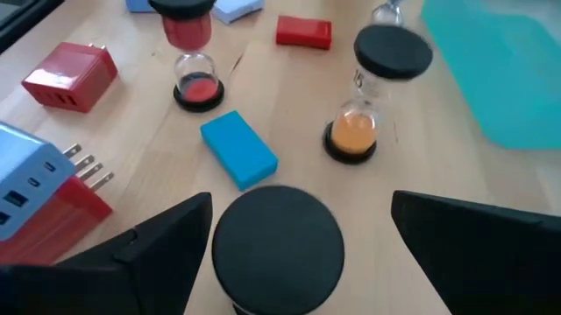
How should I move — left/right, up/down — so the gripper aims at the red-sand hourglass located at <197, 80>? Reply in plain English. Pointing the fingers straight at the red-sand hourglass located at <197, 80> calls for a shift of 8 cm left and 3 cm up.
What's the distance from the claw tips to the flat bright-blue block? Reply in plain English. The gap from the gripper tips to the flat bright-blue block is around 12 cm.
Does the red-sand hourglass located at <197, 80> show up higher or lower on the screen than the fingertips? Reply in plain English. In the picture, the red-sand hourglass located at <197, 80> appears higher than the fingertips.
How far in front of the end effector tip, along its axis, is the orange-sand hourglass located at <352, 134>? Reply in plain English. To be level with the orange-sand hourglass located at <352, 134>, the gripper must still advance 12 cm.
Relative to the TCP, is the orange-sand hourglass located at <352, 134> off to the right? yes
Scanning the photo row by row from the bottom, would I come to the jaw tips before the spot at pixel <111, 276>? No.
